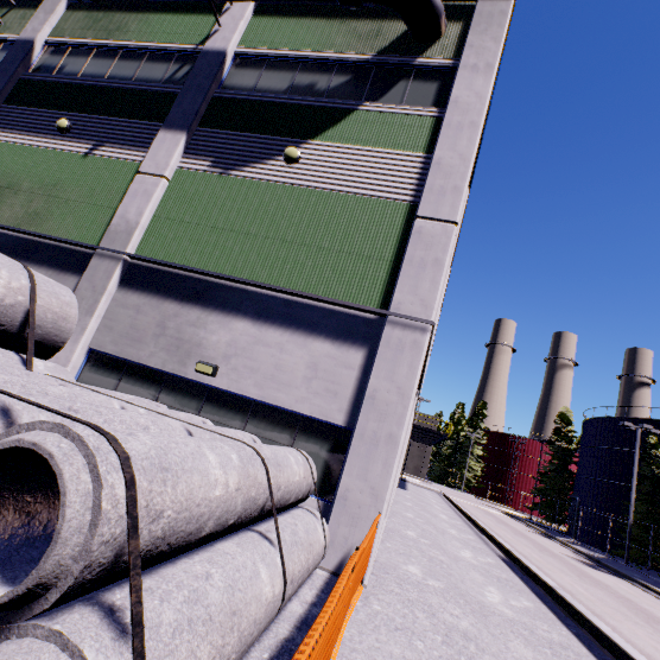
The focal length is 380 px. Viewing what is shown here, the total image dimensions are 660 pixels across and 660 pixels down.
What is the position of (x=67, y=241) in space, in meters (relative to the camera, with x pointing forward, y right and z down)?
(10.55, -7.18, -2.41)

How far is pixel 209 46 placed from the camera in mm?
12169

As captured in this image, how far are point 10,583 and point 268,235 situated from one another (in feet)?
27.6

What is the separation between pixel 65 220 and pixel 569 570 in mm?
23825

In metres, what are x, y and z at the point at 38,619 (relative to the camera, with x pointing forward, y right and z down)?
(2.05, -1.56, 1.55)

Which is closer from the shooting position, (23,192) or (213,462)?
(213,462)

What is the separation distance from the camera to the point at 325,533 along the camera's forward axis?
21.5 feet

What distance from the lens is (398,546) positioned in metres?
10.5

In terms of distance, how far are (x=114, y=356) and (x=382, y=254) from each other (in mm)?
7001

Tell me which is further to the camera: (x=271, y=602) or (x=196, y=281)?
(x=196, y=281)

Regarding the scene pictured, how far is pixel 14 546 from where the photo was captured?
8.11 ft

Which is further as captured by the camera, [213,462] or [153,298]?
[153,298]

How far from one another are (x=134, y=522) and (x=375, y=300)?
6.90 meters

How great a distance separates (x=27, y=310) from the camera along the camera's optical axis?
303 inches

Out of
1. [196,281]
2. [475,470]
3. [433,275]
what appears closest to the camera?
[433,275]

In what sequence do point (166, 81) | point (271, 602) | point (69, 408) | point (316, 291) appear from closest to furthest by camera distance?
point (69, 408), point (271, 602), point (316, 291), point (166, 81)

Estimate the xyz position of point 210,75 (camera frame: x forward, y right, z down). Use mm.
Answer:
(11720, -3631, -7764)

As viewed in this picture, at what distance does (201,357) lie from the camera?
893 cm

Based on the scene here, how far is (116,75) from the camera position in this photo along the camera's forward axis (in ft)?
43.0

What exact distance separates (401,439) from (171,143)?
1032cm

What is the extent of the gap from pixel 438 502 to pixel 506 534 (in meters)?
10.3

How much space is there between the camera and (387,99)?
10.6 m

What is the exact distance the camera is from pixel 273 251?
9511 mm
